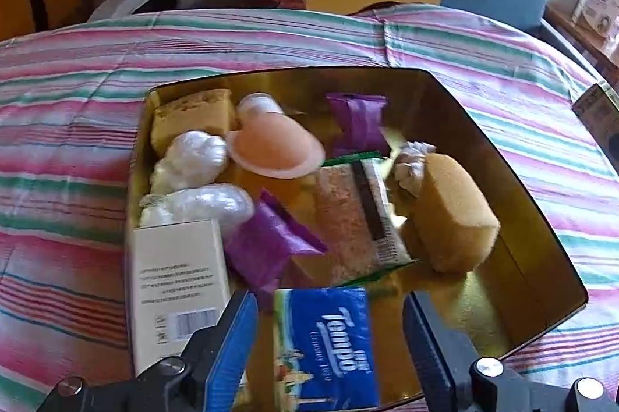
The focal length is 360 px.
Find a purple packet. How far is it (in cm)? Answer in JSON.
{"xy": [261, 248], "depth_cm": 20.6}
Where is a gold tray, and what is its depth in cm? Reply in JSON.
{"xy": [526, 288], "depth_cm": 24.9}
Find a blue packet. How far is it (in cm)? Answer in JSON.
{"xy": [322, 348], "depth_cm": 17.8}
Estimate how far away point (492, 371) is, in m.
0.071
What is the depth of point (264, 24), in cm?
46.7
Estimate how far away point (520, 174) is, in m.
0.349
